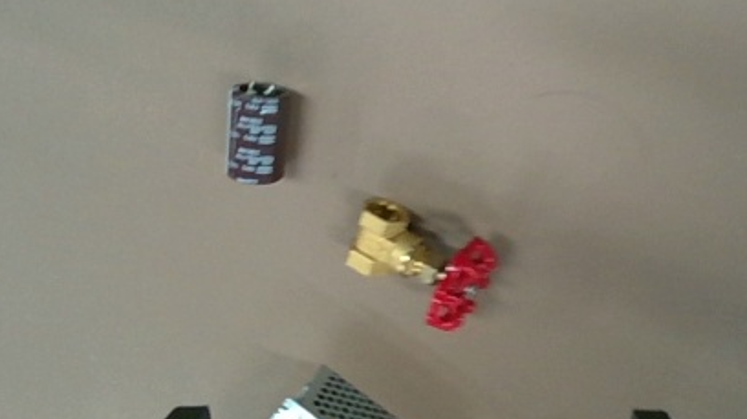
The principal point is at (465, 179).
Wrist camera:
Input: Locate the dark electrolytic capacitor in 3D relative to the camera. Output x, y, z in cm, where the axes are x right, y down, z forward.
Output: (-10.2, -3.6, 35.0)
